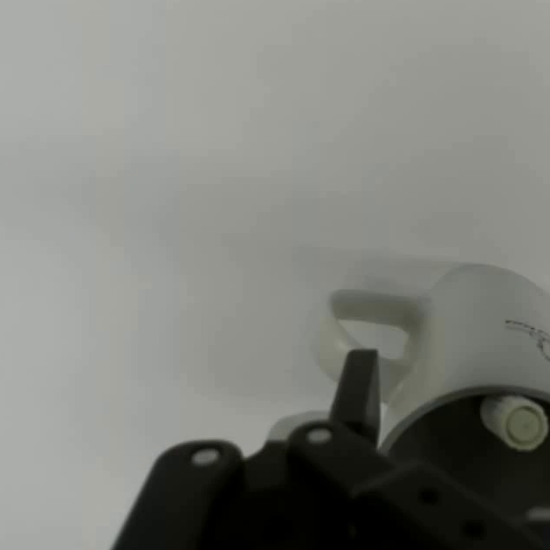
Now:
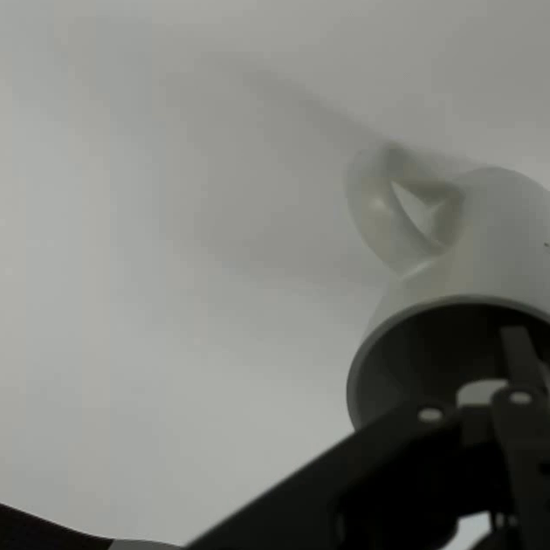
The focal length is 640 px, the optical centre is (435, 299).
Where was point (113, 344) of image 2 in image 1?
[113, 518]
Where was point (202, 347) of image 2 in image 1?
hidden
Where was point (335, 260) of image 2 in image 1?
[322, 400]
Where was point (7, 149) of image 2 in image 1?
out of view
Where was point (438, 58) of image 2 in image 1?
[389, 206]
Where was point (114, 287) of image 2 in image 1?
[110, 461]
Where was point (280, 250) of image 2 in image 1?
[268, 399]
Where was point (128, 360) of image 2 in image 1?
hidden
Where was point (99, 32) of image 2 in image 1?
[78, 230]
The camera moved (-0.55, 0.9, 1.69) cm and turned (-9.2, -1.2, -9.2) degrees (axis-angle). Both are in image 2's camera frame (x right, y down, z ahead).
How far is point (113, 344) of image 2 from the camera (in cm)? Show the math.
Match in image 1: (113, 518)
Lens distortion: small
With the camera's turn undone = (113, 518) rotated by (9.2, 1.2, 9.2) degrees = (119, 357)
Parallax in y = 357 - 344 = 13 px
Pixels from centre = 357 - 299 = 58 px
Depth = (focal length · move down - pixels from centre · move ahead) / parallax = (640 · 0.9 - 58 · 1.69) / 13 = (576 - 98.02) / 13 = 477.98 / 13 = 36.8 cm
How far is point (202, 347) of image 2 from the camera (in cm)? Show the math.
Match in image 1: hidden, so can't triangulate
Depth ≈ 36.3 cm
